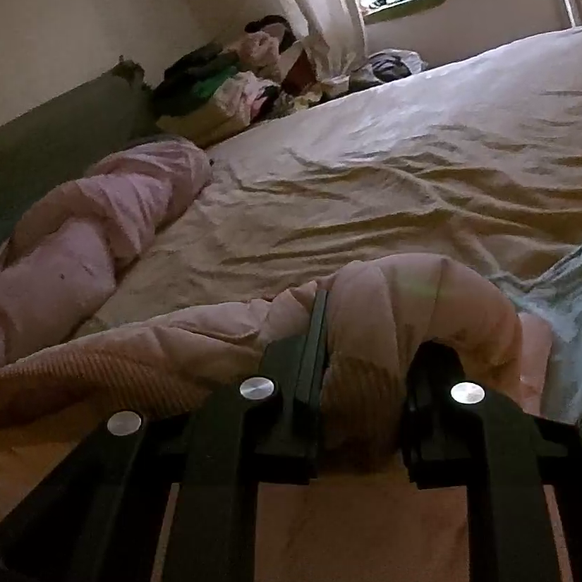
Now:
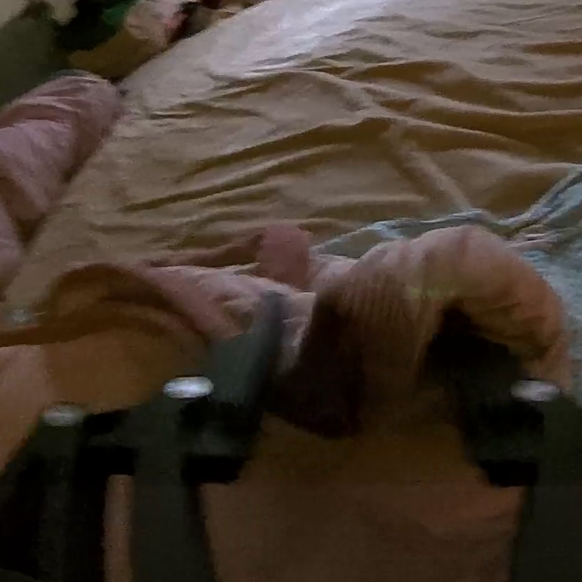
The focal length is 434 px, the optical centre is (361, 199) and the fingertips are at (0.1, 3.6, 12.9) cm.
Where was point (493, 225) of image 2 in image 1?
[517, 284]
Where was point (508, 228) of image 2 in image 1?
[526, 287]
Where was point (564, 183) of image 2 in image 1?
[566, 257]
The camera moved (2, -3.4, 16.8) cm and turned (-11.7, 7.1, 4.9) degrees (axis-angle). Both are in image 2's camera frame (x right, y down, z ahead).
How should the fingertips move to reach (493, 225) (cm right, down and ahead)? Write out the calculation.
Same point in image 1: (517, 284)
Lens distortion: too large to triangulate
Depth ~ 30.5 cm
Right of the camera ~ 9.6 cm
Down from the camera ~ 1.9 cm
Offset = (right, down, depth) - fingertips = (9.6, 1.9, 30.5) - (0.1, 3.6, 12.9) = (9.5, -1.7, 17.6) cm
Between the fingers? no
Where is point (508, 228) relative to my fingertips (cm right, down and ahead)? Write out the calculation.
Same point in image 1: (526, 287)
Lens distortion: too large to triangulate
Depth ~ 30.0 cm
Right of the camera ~ 10.6 cm
Down from the camera ~ 2.1 cm
Offset = (right, down, depth) - fingertips = (10.6, 2.1, 30.0) - (0.1, 3.6, 12.9) = (10.5, -1.5, 17.1) cm
Between the fingers? no
